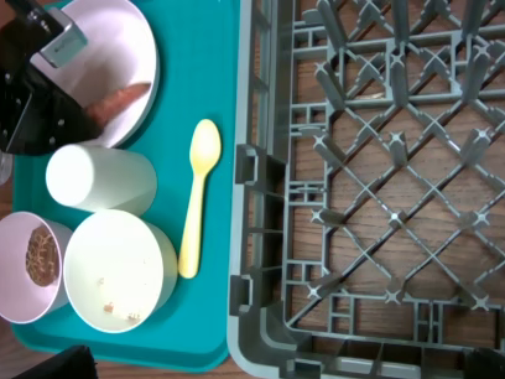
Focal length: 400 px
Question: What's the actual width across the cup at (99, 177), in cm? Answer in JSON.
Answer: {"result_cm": 6.1}

